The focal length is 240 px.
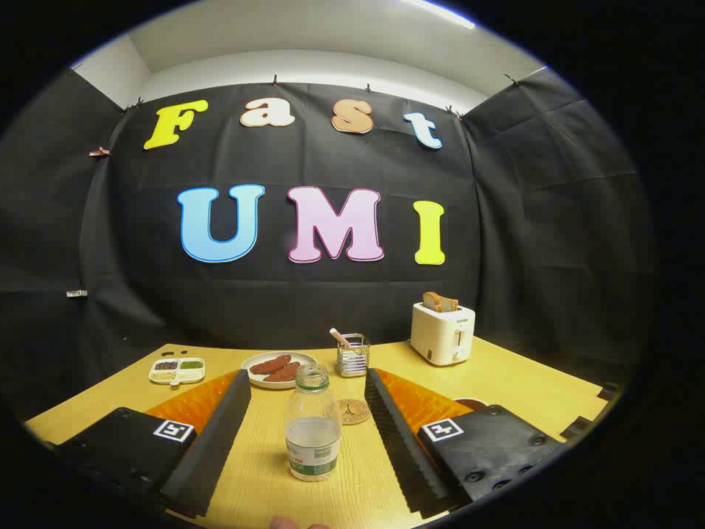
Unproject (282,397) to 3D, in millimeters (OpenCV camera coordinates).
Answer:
(-131, 308, 400)

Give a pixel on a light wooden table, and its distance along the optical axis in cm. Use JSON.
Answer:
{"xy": [498, 382], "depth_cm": 42.7}

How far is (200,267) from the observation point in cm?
67.9

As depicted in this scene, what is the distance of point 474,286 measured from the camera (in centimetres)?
102.7

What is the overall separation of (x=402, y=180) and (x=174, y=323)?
1.085 meters

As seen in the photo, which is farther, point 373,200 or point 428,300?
point 373,200

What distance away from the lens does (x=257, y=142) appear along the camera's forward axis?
761mm

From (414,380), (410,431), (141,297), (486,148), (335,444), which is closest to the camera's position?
(410,431)

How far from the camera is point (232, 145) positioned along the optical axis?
0.730 metres

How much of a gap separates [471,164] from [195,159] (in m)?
1.312

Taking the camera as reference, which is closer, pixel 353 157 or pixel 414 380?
pixel 414 380

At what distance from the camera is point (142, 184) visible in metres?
0.609

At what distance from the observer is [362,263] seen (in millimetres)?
853

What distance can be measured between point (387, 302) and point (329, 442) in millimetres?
711

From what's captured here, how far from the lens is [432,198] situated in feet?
3.210

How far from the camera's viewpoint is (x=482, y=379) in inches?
17.98

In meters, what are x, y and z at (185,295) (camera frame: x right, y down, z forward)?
(-0.553, 0.117, 0.659)

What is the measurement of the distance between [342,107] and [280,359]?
3.860 feet
